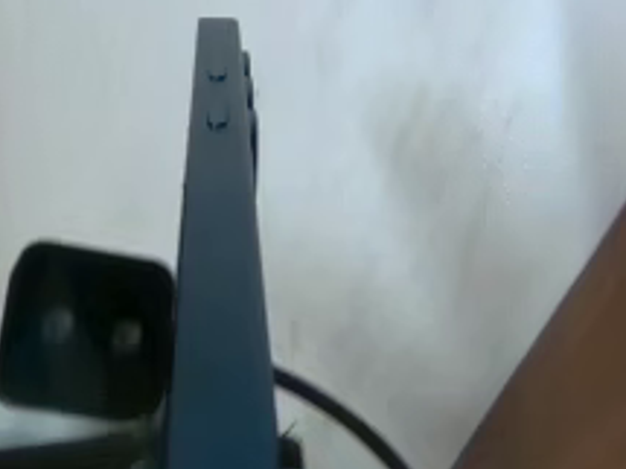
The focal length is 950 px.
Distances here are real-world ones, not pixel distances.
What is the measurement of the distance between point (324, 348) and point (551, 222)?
0.570 ft

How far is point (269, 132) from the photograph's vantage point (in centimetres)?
48.4

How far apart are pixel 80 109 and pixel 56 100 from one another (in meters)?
0.013

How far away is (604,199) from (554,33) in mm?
138

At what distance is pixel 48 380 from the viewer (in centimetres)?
23.9

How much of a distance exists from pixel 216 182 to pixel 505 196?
1.428ft

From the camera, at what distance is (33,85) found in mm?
440

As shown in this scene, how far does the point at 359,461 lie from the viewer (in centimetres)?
77.5

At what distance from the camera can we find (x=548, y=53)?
1.529 ft

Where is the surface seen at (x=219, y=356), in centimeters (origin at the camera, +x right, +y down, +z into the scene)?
(-1.0, 1.2, 9.7)

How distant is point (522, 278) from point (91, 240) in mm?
270

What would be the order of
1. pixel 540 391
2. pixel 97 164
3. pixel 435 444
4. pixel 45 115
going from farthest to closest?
pixel 435 444
pixel 540 391
pixel 97 164
pixel 45 115

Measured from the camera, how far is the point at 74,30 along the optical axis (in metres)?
0.419

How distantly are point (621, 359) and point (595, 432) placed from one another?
55mm

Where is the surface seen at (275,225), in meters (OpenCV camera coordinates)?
(-0.023, -0.006, 0.541)

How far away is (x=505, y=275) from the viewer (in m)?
0.606

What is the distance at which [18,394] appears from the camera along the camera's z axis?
23.6cm

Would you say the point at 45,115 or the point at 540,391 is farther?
the point at 540,391

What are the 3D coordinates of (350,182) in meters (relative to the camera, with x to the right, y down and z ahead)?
(0.020, -0.029, 0.520)

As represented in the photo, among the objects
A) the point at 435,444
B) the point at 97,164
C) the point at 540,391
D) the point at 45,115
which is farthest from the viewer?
the point at 435,444

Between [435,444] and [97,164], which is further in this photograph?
[435,444]

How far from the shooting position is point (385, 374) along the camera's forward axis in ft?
2.232

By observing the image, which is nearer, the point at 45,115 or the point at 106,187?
the point at 45,115
